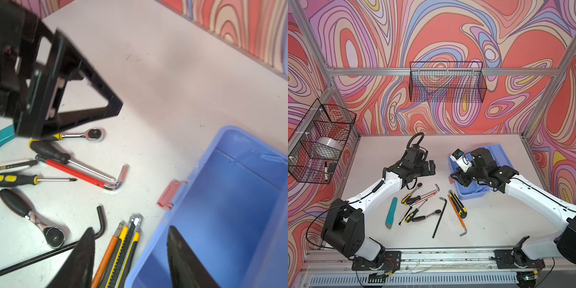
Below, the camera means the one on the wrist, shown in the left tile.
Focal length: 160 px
The open toolbox at pixel 226,212, left or right of the fingertips, and how much? Answer in mm. Number only. Count right as positive. 166
Report the distance the open toolbox at pixel 226,212 lies ahead of the fingertips along the gripper's heading. Answer in mm. Number only. 128
